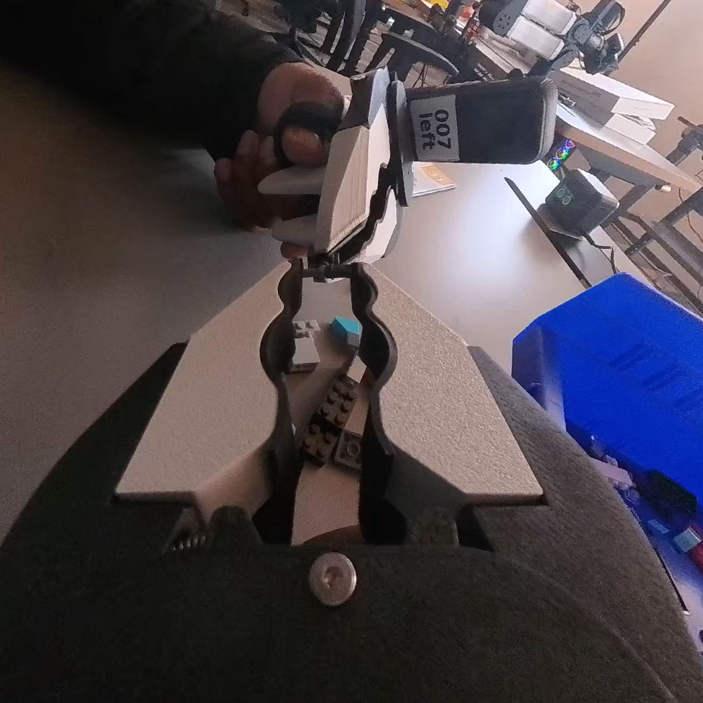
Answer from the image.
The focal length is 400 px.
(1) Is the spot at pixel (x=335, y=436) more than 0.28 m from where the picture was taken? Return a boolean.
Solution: False
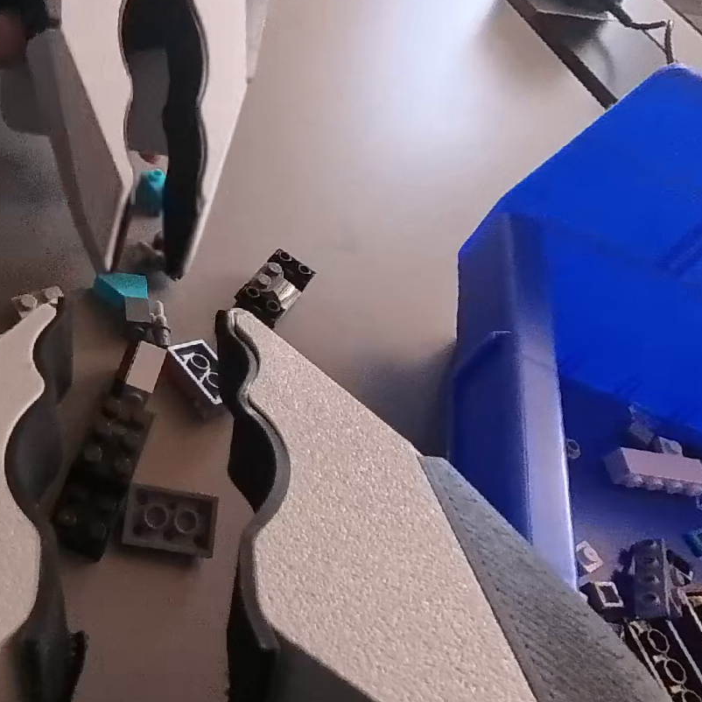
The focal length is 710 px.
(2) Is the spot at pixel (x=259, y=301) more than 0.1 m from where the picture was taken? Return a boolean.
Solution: True
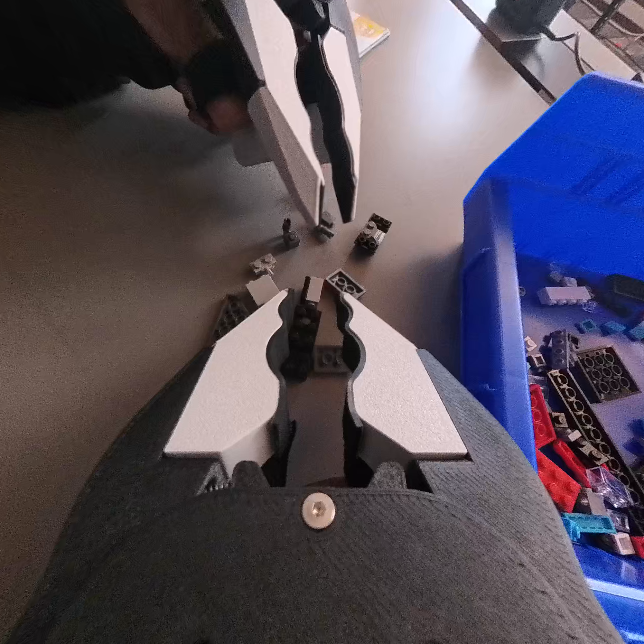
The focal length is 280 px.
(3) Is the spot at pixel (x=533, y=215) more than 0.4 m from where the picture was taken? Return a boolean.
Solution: False
